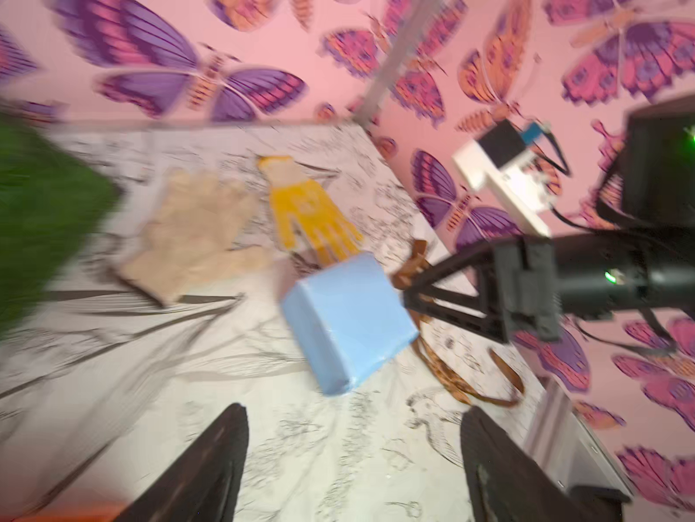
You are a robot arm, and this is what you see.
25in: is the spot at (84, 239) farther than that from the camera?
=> no
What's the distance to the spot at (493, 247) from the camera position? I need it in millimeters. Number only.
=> 186
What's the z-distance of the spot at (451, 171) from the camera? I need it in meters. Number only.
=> 0.658
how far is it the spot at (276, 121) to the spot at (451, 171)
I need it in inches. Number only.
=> 15.7
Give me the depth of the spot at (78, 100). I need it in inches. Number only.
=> 15.7
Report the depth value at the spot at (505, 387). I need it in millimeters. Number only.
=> 541
